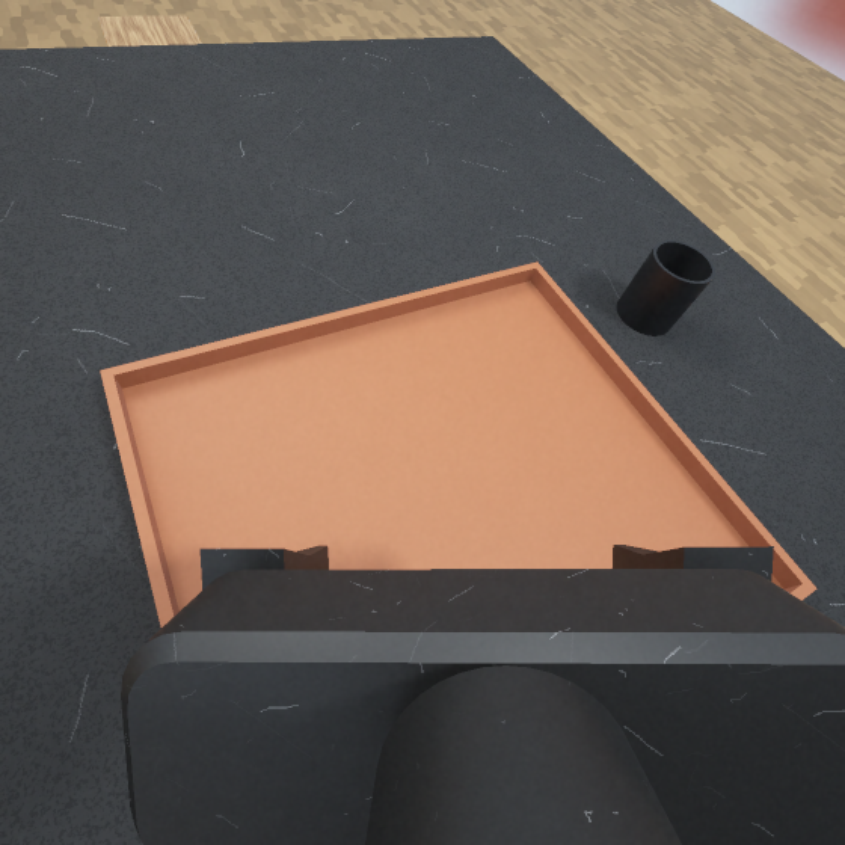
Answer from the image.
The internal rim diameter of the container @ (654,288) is 41 millimetres.
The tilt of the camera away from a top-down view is 33 degrees.
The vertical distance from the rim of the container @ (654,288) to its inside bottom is 52 millimetres.
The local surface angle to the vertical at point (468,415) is 90 degrees.
